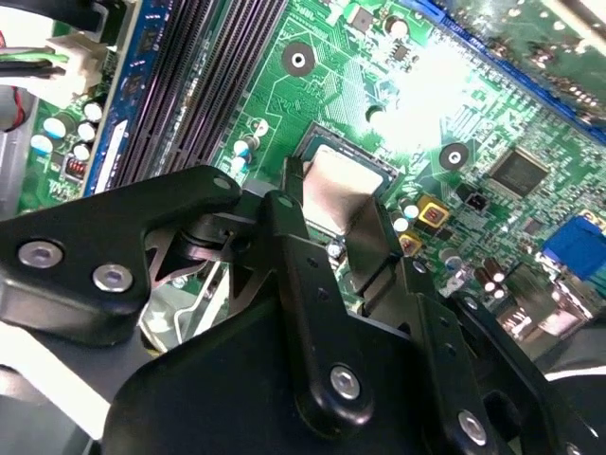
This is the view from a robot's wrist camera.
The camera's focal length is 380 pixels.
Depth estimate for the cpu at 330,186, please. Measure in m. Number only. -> 0.157
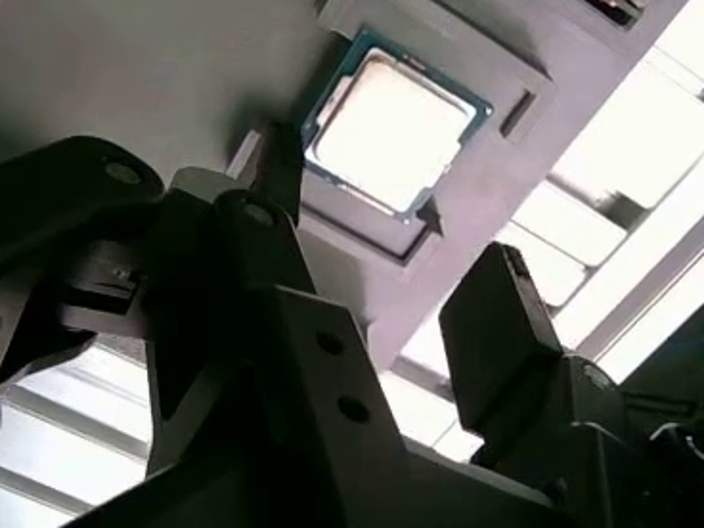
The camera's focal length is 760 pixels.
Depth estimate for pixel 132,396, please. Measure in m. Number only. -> 0.255
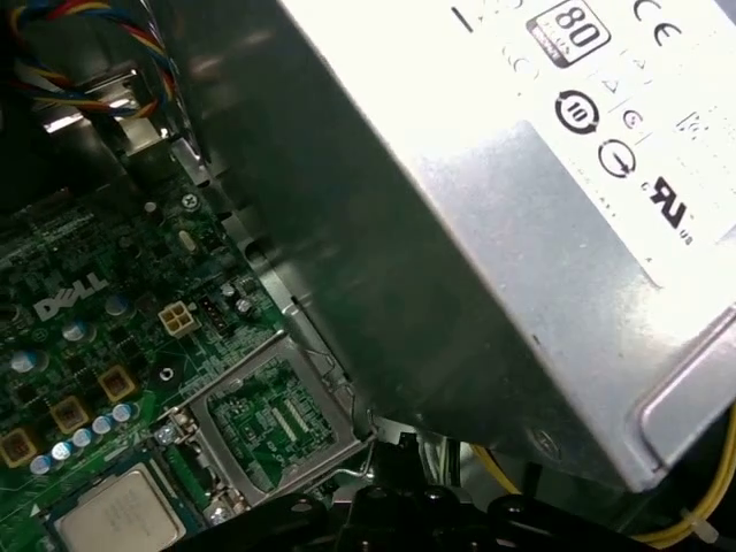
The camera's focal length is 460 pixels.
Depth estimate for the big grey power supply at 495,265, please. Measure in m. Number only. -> 0.055
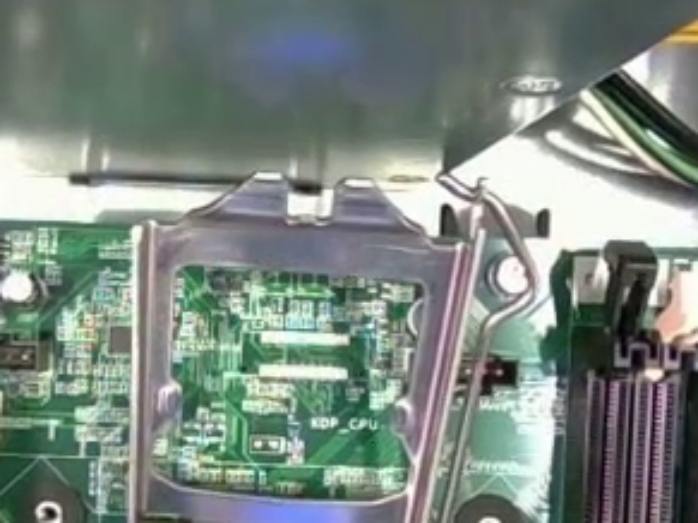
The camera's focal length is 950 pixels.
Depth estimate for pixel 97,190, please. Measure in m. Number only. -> 0.165
